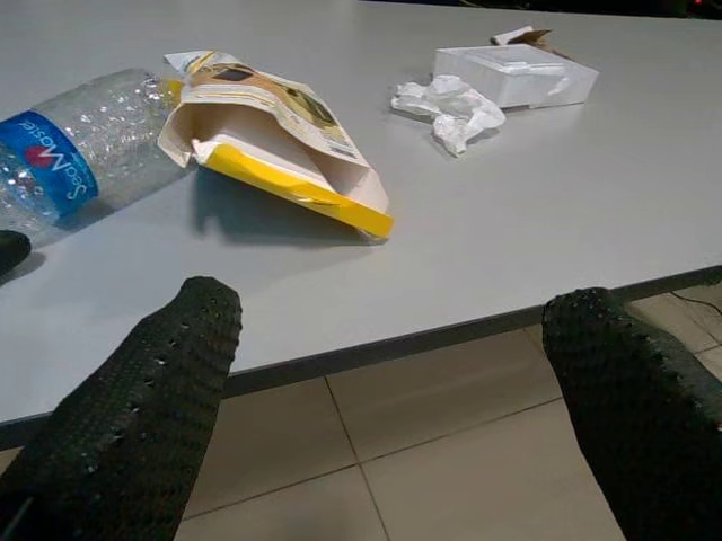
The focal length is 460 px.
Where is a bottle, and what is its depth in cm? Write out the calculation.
Location: (84, 145)
Endpoints: (57, 96), (108, 212)
Size in the image = √((108 − 57)² + (212 − 96)²) = 127 px
Real size ≈ 6.6 cm
Depth = focal length × real size / size in the image = 460 × 6.6 / 127 = 23.9 cm
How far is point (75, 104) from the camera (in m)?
0.25
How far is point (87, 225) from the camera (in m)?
0.24
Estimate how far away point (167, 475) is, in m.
0.07
